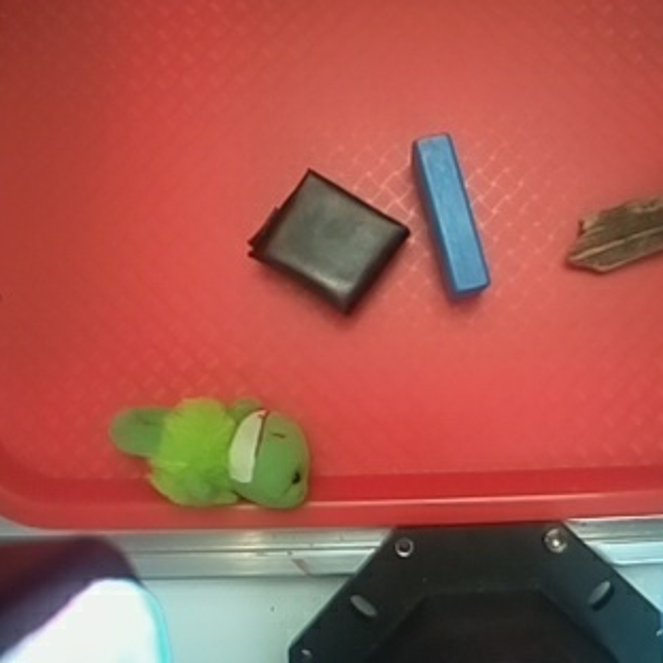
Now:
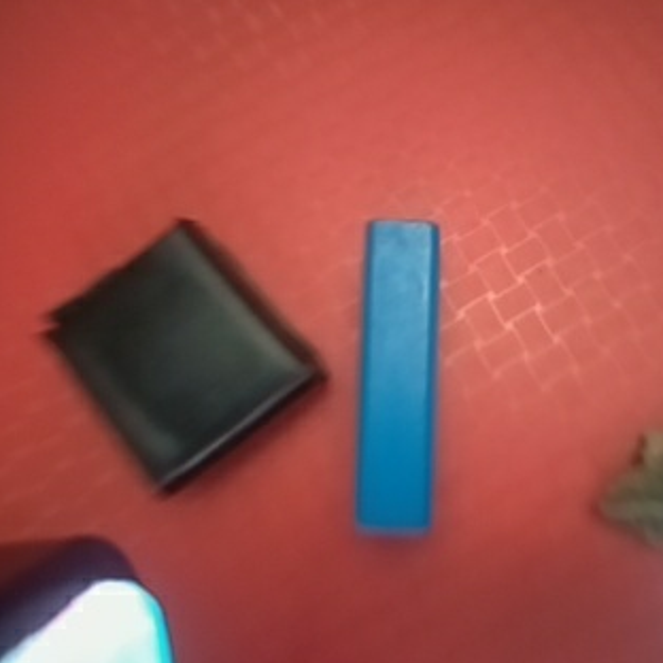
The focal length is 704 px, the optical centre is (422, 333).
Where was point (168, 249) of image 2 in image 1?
[307, 189]
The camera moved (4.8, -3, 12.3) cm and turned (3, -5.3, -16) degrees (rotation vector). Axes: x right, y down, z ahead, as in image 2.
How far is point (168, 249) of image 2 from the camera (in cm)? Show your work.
Same point in image 1: (307, 189)
Lens distortion: small
With the camera's turn undone = (307, 189) rotated by (-3, 5.3, 16) degrees = (411, 211)
Disparity in x = 411 - 168 = 243 px
Pixels from centre = 411 - 422 = -11 px
Depth = (focal length × move right - pixels from centre × move ahead) / disparity = (704 × 4.8 - (-11) × 12.3) / 243 = (3379.2 - (-135.3)) / 243 = 3514.5 / 243 = 14.5 cm
